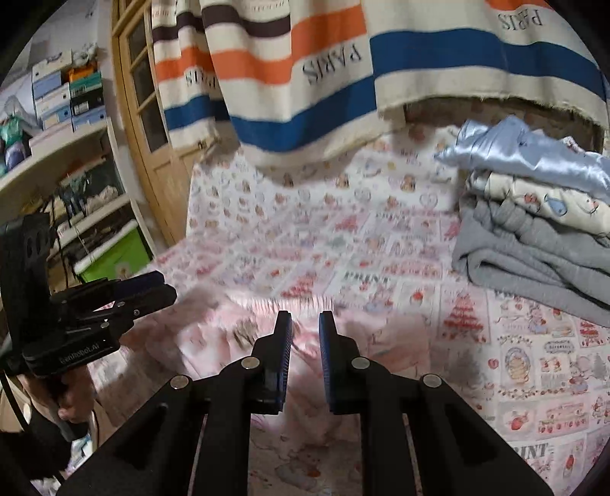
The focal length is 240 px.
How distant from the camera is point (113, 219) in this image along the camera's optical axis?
0.916 meters

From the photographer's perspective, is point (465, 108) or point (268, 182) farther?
point (268, 182)

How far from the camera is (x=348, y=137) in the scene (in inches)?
14.50

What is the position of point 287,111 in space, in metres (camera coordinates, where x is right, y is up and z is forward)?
(-0.031, 0.246, 0.343)

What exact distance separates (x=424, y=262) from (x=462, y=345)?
0.397 ft

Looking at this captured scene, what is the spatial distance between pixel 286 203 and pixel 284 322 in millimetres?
451

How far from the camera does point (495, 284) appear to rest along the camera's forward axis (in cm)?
18.4

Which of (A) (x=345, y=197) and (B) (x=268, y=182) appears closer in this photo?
(A) (x=345, y=197)

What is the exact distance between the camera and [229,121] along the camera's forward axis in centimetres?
49.7

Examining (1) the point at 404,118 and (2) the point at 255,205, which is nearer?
(1) the point at 404,118

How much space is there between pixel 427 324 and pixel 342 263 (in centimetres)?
13.3

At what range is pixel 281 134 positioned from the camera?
36.0 centimetres

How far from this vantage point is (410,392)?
0.208 feet

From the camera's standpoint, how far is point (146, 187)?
3.602 ft

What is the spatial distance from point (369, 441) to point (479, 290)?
0.222 metres

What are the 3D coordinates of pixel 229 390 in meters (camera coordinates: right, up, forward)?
(-0.024, -0.043, 0.064)

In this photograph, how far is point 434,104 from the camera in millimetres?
347

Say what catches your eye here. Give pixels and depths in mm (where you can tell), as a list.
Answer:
- wooden door [153, 134]: 914 mm
- pants [236, 336]
- elastic waistband [290, 303]: 211 mm
- striped blanket [343, 76]: 301 mm
